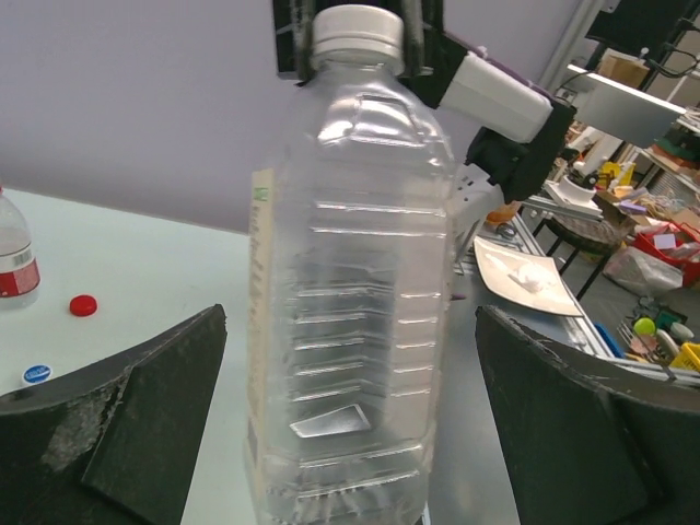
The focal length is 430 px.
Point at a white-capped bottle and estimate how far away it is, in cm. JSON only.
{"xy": [351, 243], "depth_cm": 15.7}
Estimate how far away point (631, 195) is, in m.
3.541
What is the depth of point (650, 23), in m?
0.873
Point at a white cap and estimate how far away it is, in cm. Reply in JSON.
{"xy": [353, 32], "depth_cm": 17.0}
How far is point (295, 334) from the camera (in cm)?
15.6
